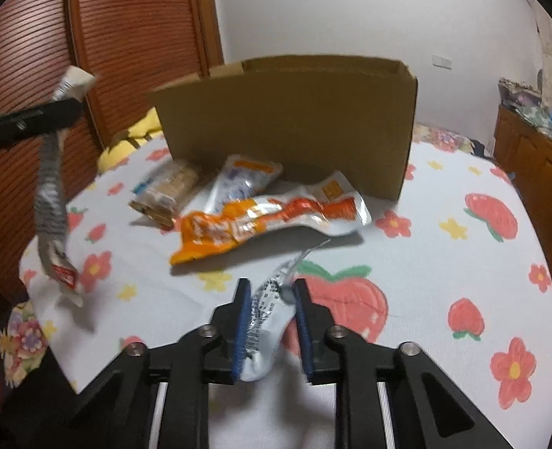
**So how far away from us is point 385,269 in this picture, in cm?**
Point 385,269 sits about 16.4 centimetres away.

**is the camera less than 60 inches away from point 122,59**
yes

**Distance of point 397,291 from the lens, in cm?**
That's 14.8 centimetres.

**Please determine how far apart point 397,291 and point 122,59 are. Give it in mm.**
Approximately 1098 millimetres.

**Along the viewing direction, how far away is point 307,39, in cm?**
Close to 153.2 centimetres.

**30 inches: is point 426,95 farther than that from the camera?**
yes

